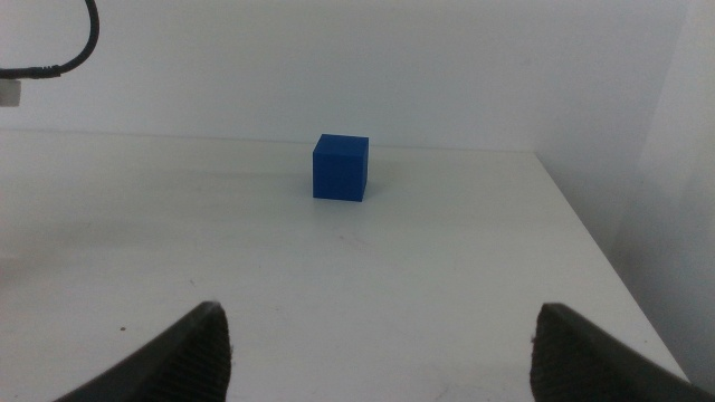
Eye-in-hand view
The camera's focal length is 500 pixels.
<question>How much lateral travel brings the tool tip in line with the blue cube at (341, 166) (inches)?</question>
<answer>1.0 in to the left</answer>
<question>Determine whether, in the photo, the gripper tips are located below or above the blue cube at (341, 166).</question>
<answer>Below</answer>
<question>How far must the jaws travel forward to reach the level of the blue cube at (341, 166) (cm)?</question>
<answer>Approximately 36.9 cm</answer>
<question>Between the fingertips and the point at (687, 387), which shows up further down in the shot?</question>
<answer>The point at (687, 387)</answer>
